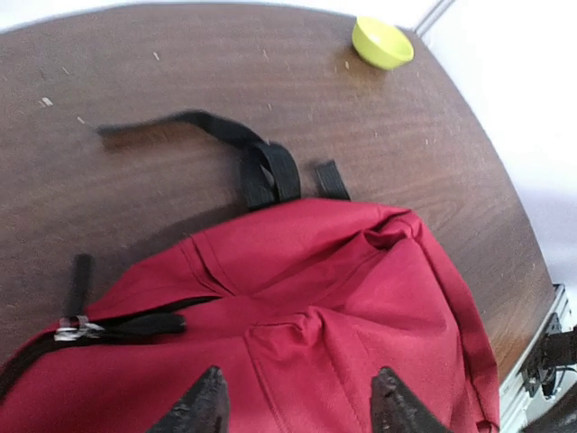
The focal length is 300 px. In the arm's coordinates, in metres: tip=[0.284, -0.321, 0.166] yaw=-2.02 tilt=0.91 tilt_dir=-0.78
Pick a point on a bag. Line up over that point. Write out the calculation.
Bag: pixel (303, 295)
Where the gripper would land: (258, 372)
Error right in the picture ≈ 0.040 m
Error up in the picture ≈ 0.049 m
Picture right, in the arm's axes = (cos(yaw), sin(yaw)) = (cos(-2.02), sin(-2.02)) = (-0.434, -0.901)
Picture up, in the arm's axes = (-sin(yaw), cos(yaw)) = (0.901, -0.434)
Move = error right · picture right + error up · picture up = 0.040 · (-0.434, -0.901) + 0.049 · (0.901, -0.434) = (0.027, -0.057) m
Goal = tip + move = (0.284, -0.321) + (0.027, -0.057) = (0.311, -0.378) m
Distance to move = √(0.027² + (-0.057)²) = 0.063 m
Already lined up (within 0.02 m)? 0.063 ≥ 0.02, so no
